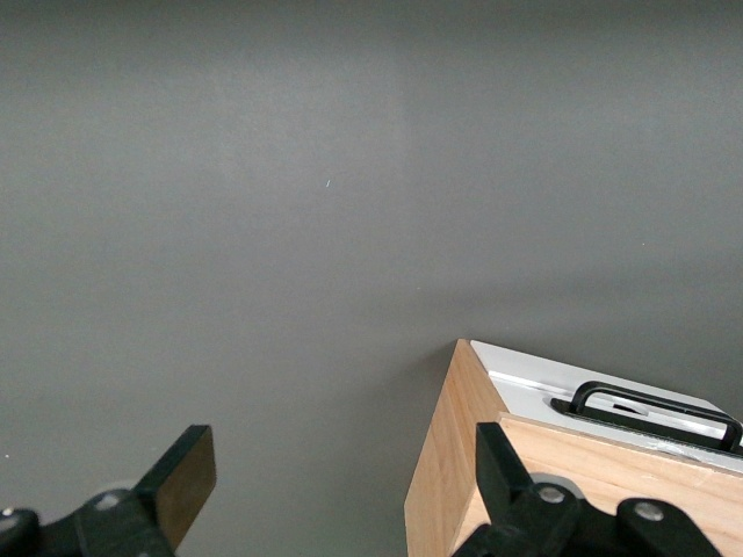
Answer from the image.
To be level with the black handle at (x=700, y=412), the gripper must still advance 26.0 cm.
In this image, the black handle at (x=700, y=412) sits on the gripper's right.
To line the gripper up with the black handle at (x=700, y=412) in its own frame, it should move 32.4 cm right and 8.5 cm down.
